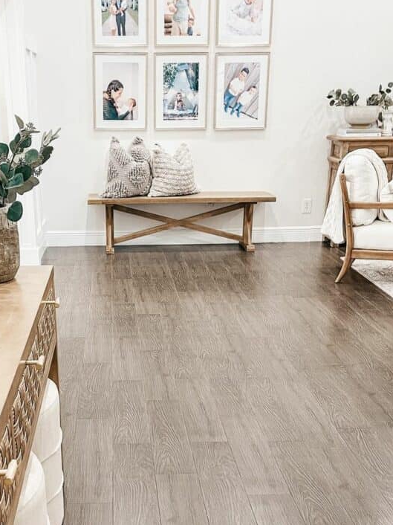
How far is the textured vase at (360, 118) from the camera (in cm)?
558.2
